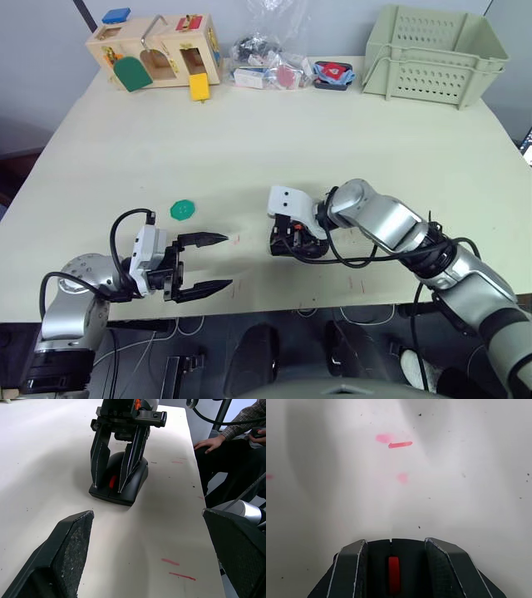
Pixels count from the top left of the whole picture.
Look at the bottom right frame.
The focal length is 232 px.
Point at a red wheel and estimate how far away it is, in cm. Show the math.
Location: (392, 572)
Edges: (393, 556), (395, 594)
Apparent size = sqrt((395 - 393)^2 + (594 - 556)^2) = 38 px
Actual size ≈ 1.5 cm
Distance = focal length * actual size / apparent size = 232 * 1.5 / 38 = 9.2 cm
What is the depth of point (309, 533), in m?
0.12
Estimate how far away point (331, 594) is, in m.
0.06
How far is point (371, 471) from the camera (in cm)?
12.8
